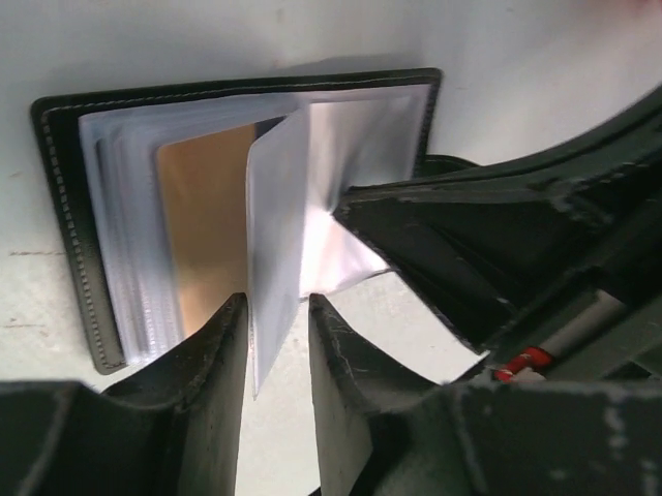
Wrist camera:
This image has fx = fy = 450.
In the image, the sideways direction away from the orange-tan card located at (203, 233) for the gripper is right.
The direction the card holder located at (63, 186) must move sideways to be horizontally centred in the image is right.
